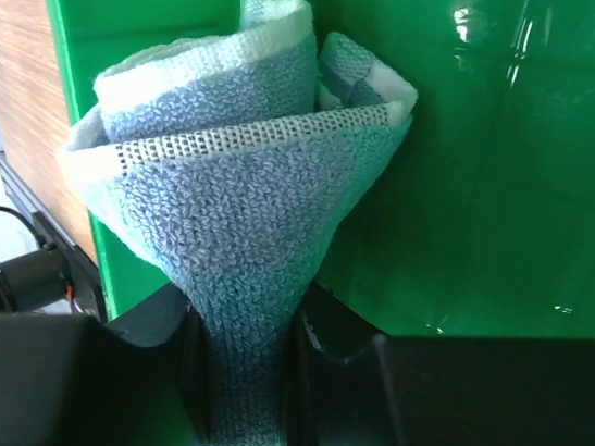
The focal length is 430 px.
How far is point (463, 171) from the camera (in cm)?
10.5
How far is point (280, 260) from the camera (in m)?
0.082
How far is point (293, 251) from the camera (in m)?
0.082
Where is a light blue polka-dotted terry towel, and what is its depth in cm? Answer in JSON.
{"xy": [223, 158], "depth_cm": 7.7}
